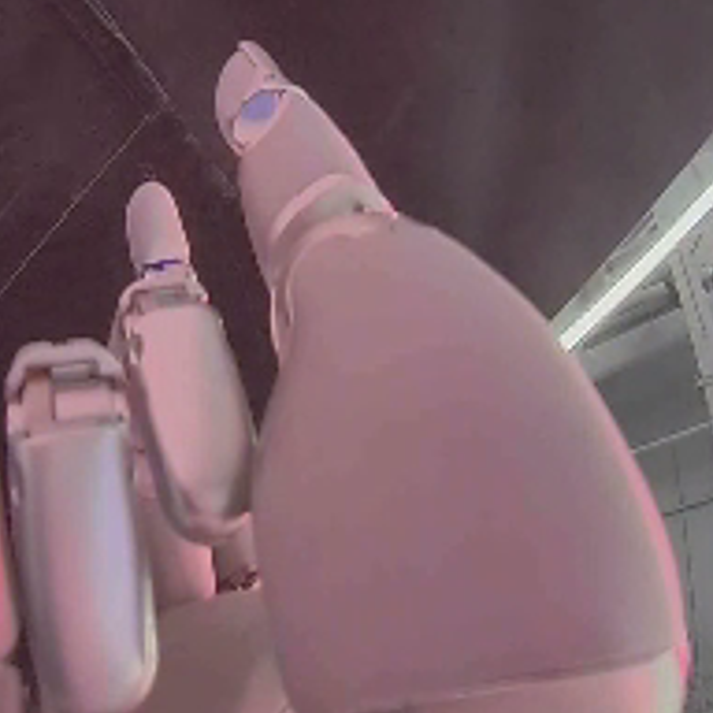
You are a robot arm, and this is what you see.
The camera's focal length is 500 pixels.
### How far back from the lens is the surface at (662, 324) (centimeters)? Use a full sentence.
Measured from the camera, the surface at (662, 324) is 278.9 cm away.

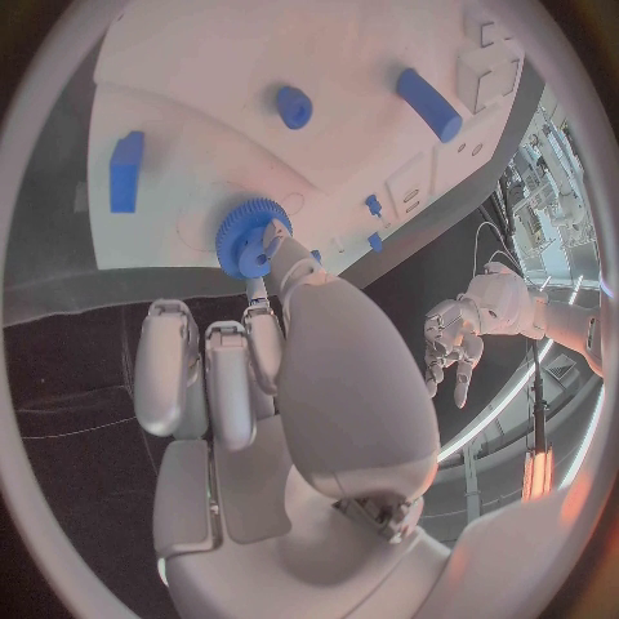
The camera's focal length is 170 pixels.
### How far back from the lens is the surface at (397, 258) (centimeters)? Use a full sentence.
Measured from the camera, the surface at (397, 258) is 55.7 cm away.

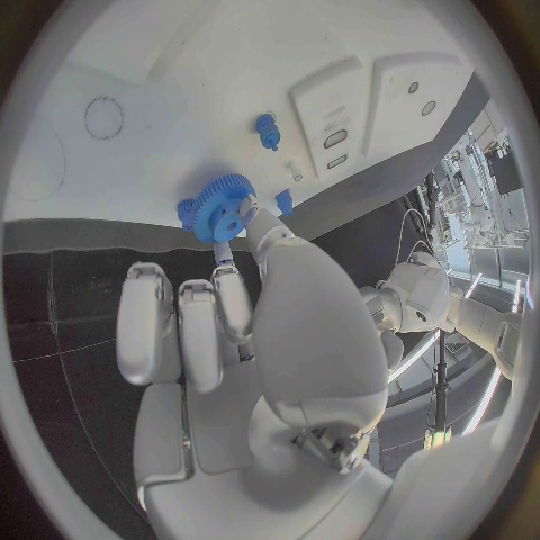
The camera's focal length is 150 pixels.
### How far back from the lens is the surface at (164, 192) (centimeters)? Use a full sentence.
Measured from the camera, the surface at (164, 192) is 10.9 cm away.

